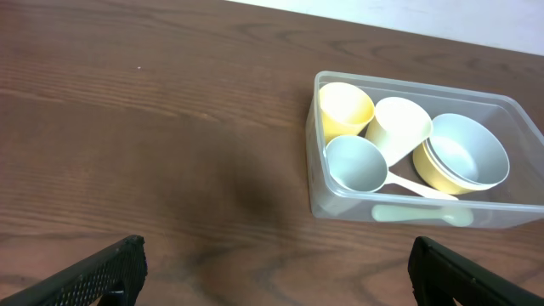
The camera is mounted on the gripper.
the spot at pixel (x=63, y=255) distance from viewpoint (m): 0.289
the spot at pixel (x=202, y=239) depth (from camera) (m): 0.321
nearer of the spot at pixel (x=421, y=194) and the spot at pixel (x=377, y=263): spot at pixel (x=377, y=263)
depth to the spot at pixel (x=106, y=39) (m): 0.481
